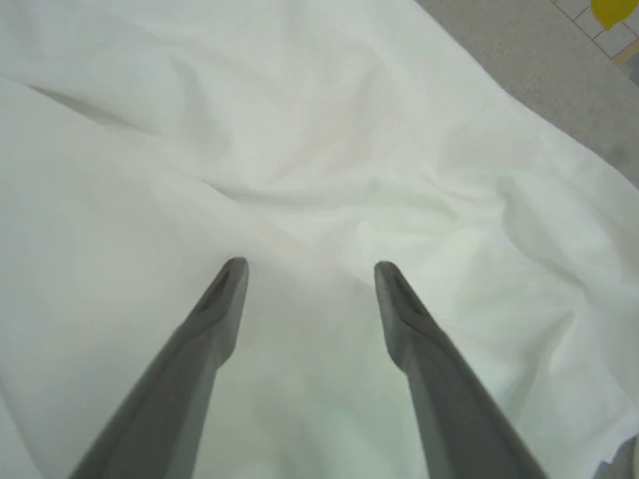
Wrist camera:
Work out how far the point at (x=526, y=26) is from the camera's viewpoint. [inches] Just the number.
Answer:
7.7
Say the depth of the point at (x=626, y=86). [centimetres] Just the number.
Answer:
20.1
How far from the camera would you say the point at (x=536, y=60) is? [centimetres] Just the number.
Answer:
19.5
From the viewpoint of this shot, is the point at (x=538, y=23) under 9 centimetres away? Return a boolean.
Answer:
false
